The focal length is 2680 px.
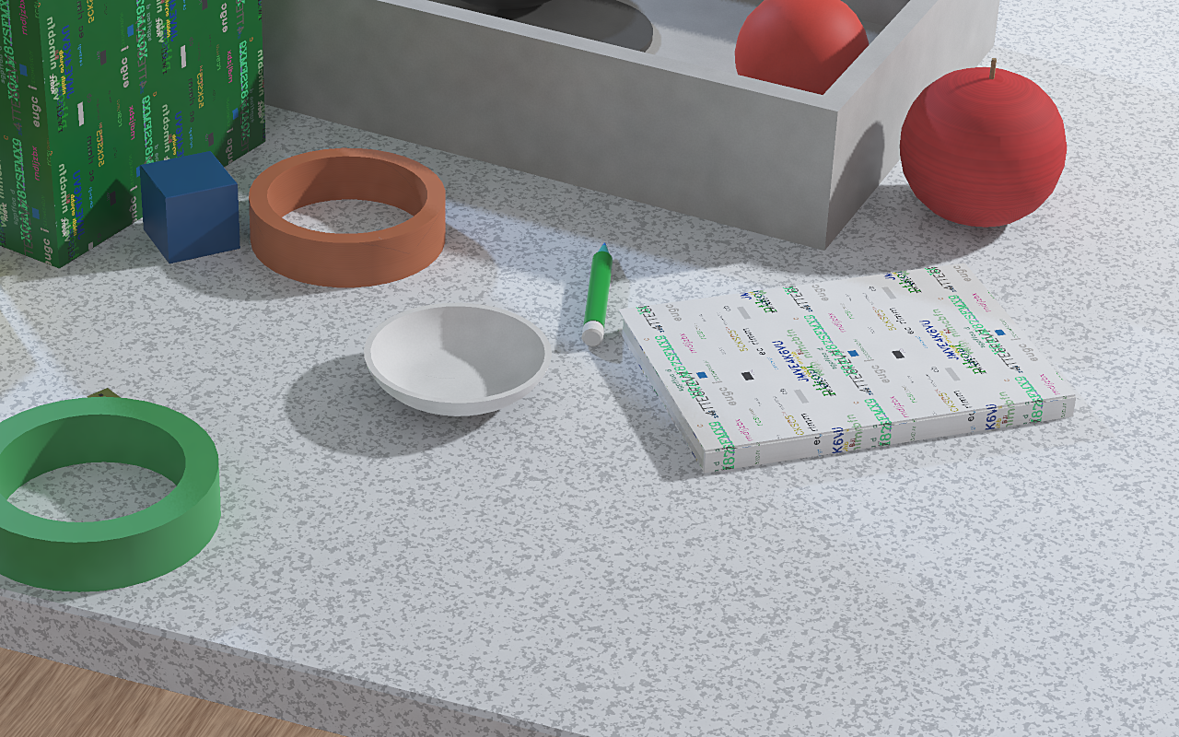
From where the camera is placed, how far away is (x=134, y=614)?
103.3cm

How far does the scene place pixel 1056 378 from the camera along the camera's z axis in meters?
1.179

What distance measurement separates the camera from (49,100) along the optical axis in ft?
3.946

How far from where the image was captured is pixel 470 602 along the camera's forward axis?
104.6 centimetres

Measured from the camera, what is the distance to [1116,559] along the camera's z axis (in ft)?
3.561

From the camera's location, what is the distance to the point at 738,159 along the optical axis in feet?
4.218

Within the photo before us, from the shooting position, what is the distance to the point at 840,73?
1355 mm

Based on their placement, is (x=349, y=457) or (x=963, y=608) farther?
(x=349, y=457)

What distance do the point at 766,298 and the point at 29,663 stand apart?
1.421 metres

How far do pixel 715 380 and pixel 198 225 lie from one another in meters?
0.263

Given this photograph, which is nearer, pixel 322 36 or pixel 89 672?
pixel 322 36

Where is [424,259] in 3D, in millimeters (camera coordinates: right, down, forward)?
(-78, -51, 1258)

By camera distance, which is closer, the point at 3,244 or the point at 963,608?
the point at 963,608

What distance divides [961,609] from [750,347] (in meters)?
0.188

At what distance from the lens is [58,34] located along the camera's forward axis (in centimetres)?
119.4

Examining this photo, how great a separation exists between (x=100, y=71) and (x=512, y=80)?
208 mm

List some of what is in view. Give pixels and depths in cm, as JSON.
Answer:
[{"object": "pen", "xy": [597, 298], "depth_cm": 122.5}, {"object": "block", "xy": [190, 206], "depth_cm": 124.5}]

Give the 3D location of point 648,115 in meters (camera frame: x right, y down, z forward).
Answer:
(0.029, -0.122, 1.296)
